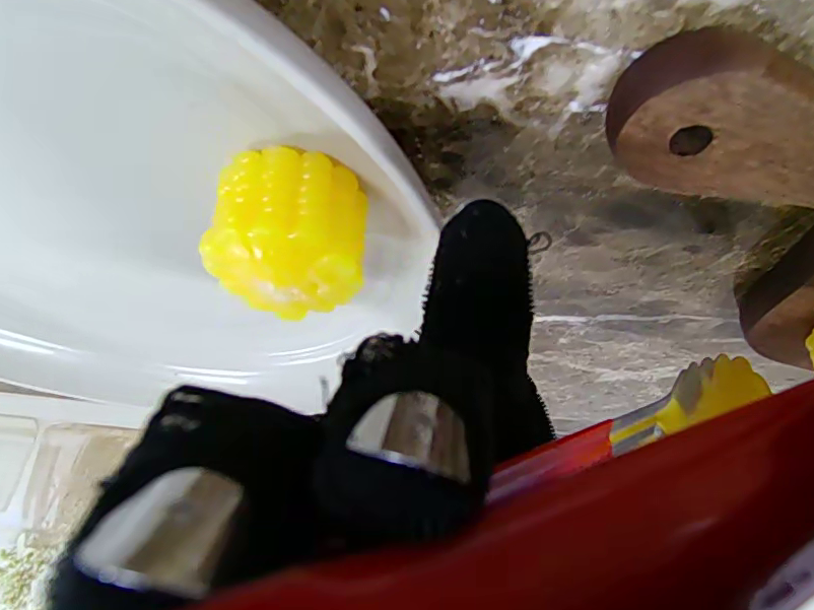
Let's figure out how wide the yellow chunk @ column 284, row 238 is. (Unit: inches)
1.6in

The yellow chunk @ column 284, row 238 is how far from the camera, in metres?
0.143m

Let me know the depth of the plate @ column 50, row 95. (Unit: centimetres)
14.6cm

